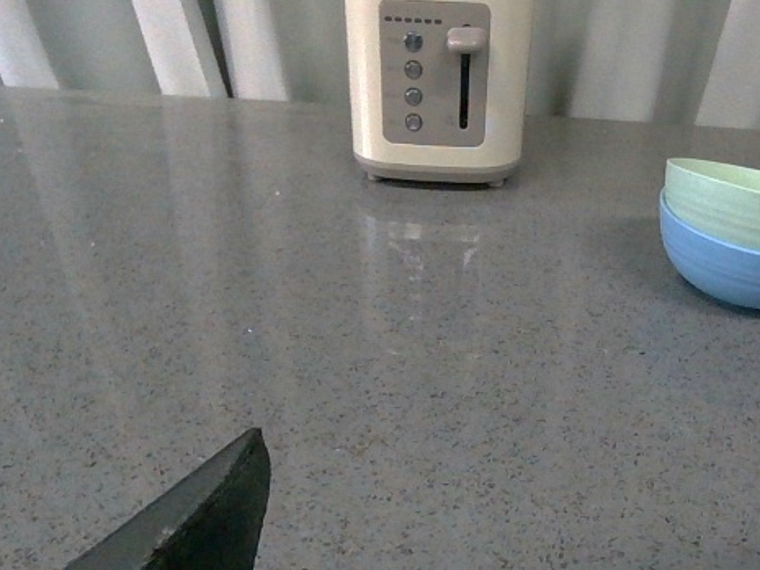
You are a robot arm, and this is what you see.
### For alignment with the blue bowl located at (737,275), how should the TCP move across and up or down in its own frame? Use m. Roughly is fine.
right: 0.15 meters / down: 0.10 meters

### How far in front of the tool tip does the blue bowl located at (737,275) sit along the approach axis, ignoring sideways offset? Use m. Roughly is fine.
~0.26 meters

